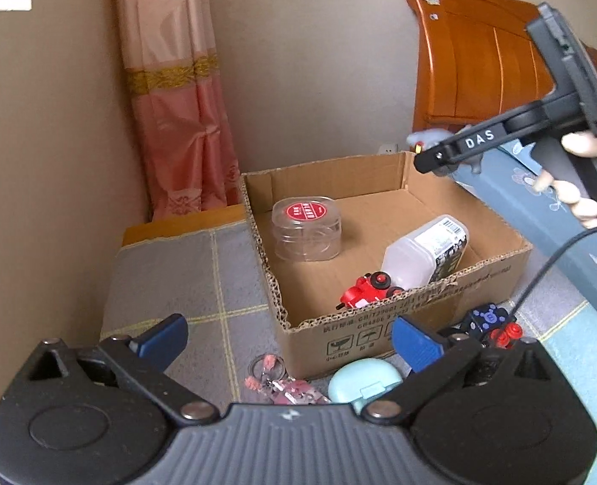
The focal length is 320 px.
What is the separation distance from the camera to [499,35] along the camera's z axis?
850 mm

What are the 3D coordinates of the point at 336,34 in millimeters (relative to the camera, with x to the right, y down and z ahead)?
(131, -700, 893)

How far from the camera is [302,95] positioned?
1.003 metres

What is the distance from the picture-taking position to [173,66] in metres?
0.553

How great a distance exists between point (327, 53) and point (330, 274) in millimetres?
912

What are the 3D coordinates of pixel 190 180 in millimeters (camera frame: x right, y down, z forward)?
(-260, -148, 719)

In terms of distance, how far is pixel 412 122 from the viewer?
1152 mm

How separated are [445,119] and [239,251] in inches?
36.54

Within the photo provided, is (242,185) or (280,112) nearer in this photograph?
(242,185)

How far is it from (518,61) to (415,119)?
1.902 feet

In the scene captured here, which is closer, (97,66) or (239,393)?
(239,393)

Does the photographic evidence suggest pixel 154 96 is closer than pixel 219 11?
Yes

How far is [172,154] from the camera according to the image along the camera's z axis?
27.79 inches

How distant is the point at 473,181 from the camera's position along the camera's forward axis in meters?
0.807

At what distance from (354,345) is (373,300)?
0.046 metres

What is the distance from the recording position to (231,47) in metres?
0.847

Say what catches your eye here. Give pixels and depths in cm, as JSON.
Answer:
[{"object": "red car", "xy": [367, 290], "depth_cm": 26.4}]

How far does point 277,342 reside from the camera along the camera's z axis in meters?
0.266
